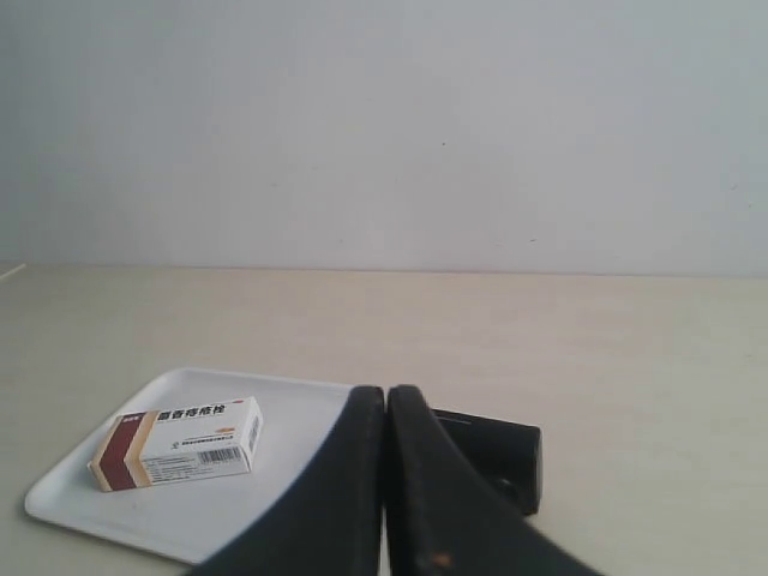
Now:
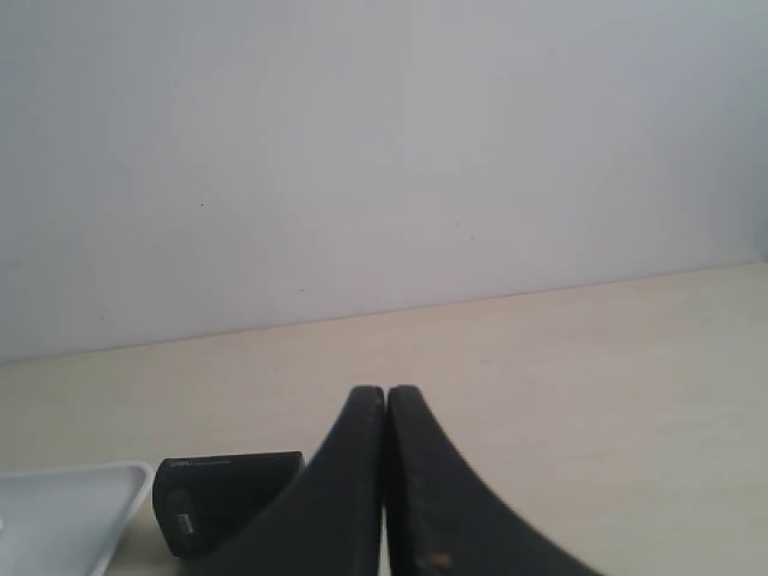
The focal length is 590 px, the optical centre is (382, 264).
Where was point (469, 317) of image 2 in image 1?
[729, 296]
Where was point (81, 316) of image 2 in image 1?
[325, 237]
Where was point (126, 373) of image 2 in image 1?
[360, 297]
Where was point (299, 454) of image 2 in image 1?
[536, 429]
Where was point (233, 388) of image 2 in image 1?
[458, 331]
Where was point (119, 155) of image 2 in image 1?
[374, 90]
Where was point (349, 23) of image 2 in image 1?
out of view
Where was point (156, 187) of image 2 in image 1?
[404, 124]
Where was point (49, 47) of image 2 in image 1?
out of view
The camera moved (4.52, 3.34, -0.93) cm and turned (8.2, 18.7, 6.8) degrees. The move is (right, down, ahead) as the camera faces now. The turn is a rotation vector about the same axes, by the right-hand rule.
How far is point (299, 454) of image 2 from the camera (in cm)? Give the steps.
In image 1: (536, 429)
Lens distortion: small
Without the rotation = (536, 429) rotated by (-8.2, -18.7, -6.8) degrees = (366, 508)
Parallax in x = 366 - 299 = 67 px
Pixels from centre = 366 - 382 = -16 px
Depth = (focal length * move right - pixels from centre * move ahead) / parallax = (590 * 4.52 - (-16) * (-0.93)) / 67 = (2666.8 - 14.88) / 67 = 2651.92 / 67 = 39.6 cm
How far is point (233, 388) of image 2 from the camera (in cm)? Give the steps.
In image 1: (458, 331)
Lens distortion: small
Without the rotation = (458, 331) rotated by (-8.2, -18.7, -6.8) degrees = (276, 422)
Parallax in x = 276 - 233 = 43 px
Pixels from centre = 276 - 382 = -106 px
Depth = (focal length * move right - pixels from centre * move ahead) / parallax = (590 * 4.52 - (-106) * (-0.93)) / 43 = (2666.8 - 98.58) / 43 = 2568.22 / 43 = 59.7 cm
